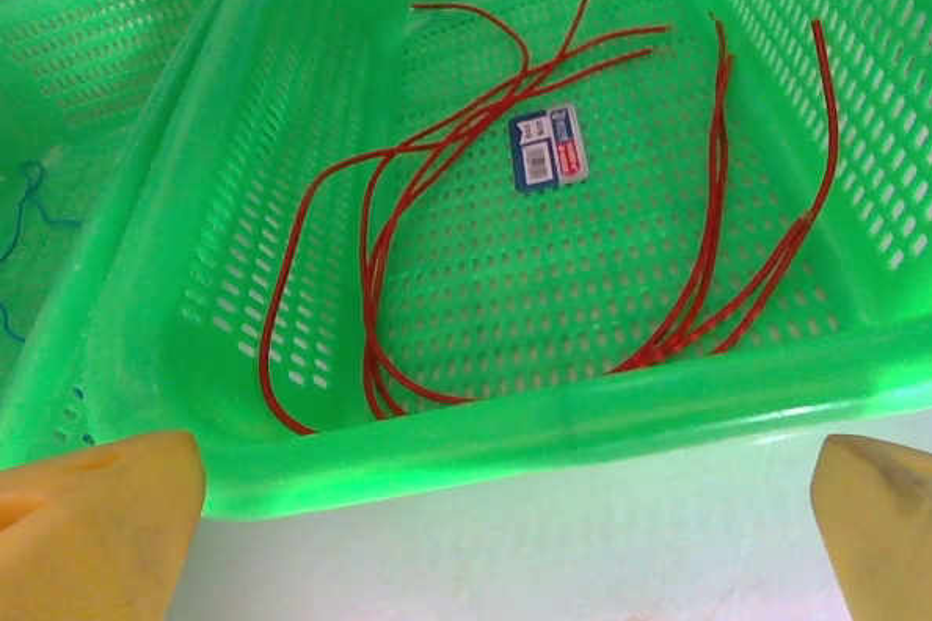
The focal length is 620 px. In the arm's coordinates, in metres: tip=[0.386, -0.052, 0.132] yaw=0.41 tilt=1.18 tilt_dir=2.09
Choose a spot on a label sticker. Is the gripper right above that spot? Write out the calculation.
Label sticker: at (545, 137)
Spot straight below the gripper: (611, 609)
Error right in the picture ≈ -0.009 m
Error up in the picture ≈ 0.202 m
Picture right, in the arm's axes = (cos(yaw), sin(yaw)) = (cos(0.41), sin(0.41)) = (0.917, 0.399)
Picture up, in the arm's axes = (-sin(yaw), cos(yaw)) = (-0.399, 0.917)
Move = error right · picture right + error up · picture up = -0.009 · (0.917, 0.399) + 0.202 · (-0.399, 0.917) = (-0.089, 0.182) m
Target = tip + move = (0.386, -0.052) + (-0.089, 0.182) = (0.297, 0.130) m
Length of the move = √((-0.089)² + 0.182²) = 0.203 m
Lined up (within 0.02 m)? 0.203 ≥ 0.02, so no
